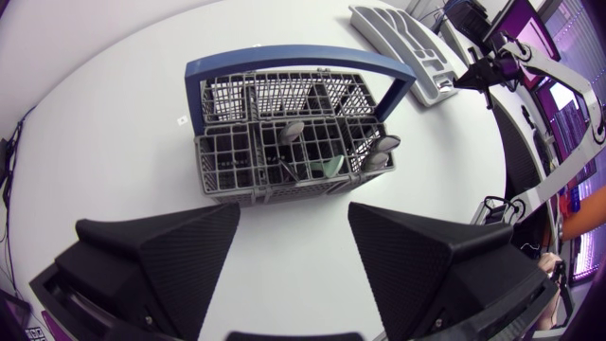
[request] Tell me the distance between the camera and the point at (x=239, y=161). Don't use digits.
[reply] Twenty-one centimetres
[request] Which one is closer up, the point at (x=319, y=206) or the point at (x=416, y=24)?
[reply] The point at (x=319, y=206)
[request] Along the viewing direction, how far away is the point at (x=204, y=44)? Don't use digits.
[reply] Forty-one centimetres
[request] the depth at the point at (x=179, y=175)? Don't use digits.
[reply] Thirty centimetres
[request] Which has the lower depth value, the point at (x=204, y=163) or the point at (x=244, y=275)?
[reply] The point at (x=204, y=163)
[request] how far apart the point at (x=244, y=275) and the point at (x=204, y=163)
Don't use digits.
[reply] Eighteen centimetres
